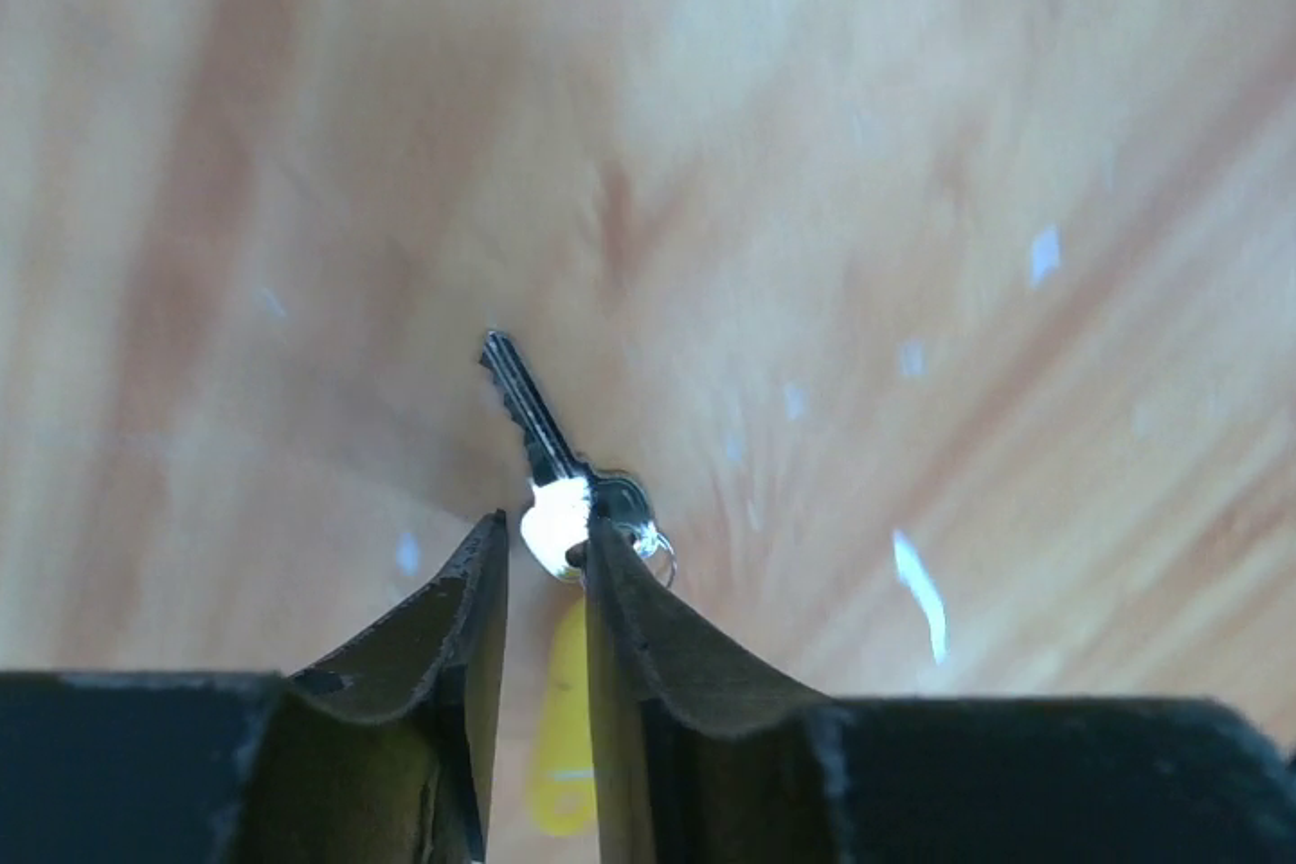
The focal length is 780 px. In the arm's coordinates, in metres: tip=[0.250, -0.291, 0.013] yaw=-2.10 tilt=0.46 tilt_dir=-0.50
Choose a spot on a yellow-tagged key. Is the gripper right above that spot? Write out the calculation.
Yellow-tagged key: at (564, 800)
Going straight down, the gripper lands at: (546, 525)
Error right in the image ~ 0.005 m
Error up in the image ~ -0.080 m
Image right, in the arm's axes = (cos(yaw), sin(yaw)) = (cos(-2.10), sin(-2.10)) = (-0.505, -0.863)
Image up, in the arm's axes = (-sin(yaw), cos(yaw)) = (0.863, -0.505)
Move = error right * image right + error up * image up = 0.005 * (-0.505, -0.863) + (-0.080) * (0.863, -0.505) = (-0.072, 0.036) m
New position = tip + move = (0.250, -0.291) + (-0.072, 0.036) = (0.178, -0.255) m
Distance to move = sqrt((-0.072)**2 + 0.036**2) = 0.080 m
Lined up (within 0.02 m)? 0.080 >= 0.02, so no
